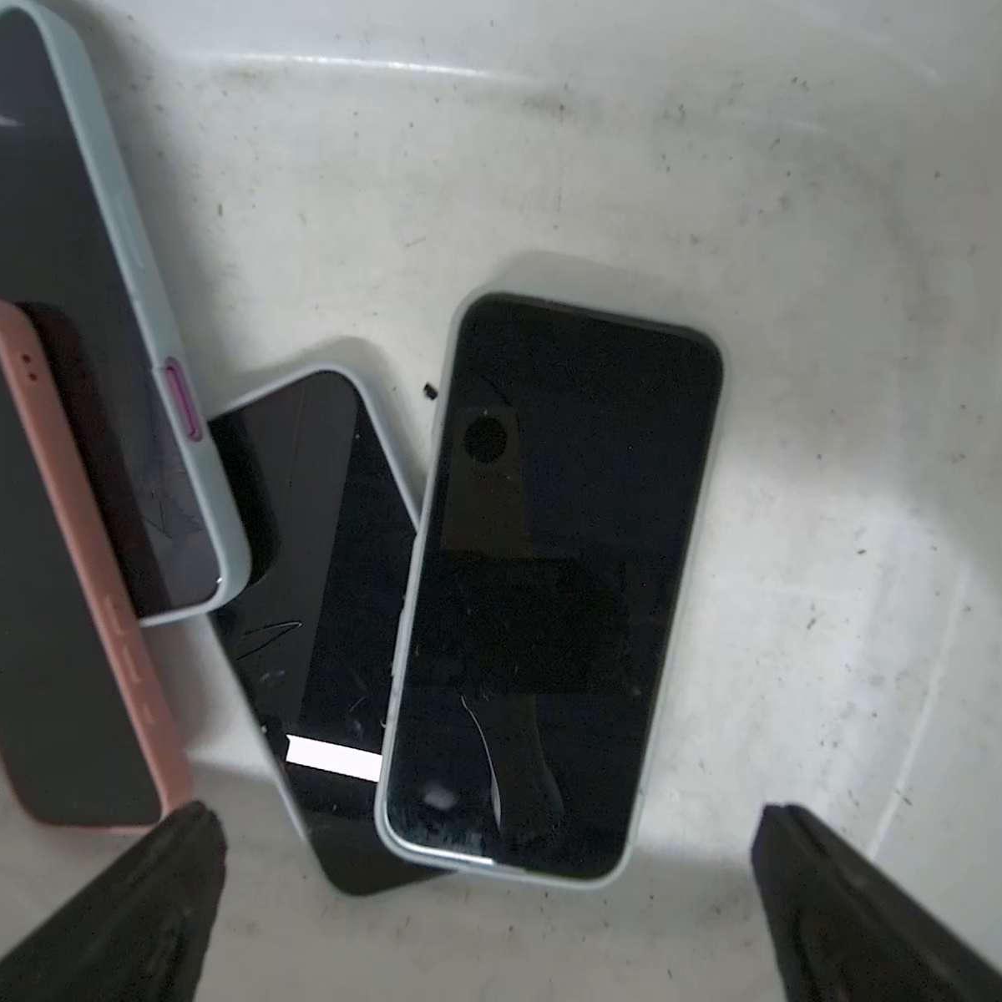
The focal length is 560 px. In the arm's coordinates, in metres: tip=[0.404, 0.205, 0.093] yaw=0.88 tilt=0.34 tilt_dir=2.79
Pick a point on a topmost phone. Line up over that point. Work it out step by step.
Topmost phone: pixel (547, 590)
Where the gripper would land: (517, 667)
Offset right in the picture ≈ 0.008 m
Offset up in the picture ≈ 0.021 m
Picture right, in the arm's axes = (cos(yaw), sin(yaw)) = (cos(0.88), sin(0.88)) = (0.637, 0.771)
Picture up, in the arm's axes = (-sin(yaw), cos(yaw)) = (-0.771, 0.637)
Move = offset right × picture right + offset up × picture up = 0.008 × (0.637, 0.771) + 0.021 × (-0.771, 0.637) = (-0.011, 0.020) m
Target = tip + move = (0.404, 0.205) + (-0.011, 0.020) = (0.393, 0.225) m
Distance to move = √((-0.011)² + 0.020²) = 0.023 m
Lined up already (within 0.02 m)? 0.023 ≥ 0.02, so no
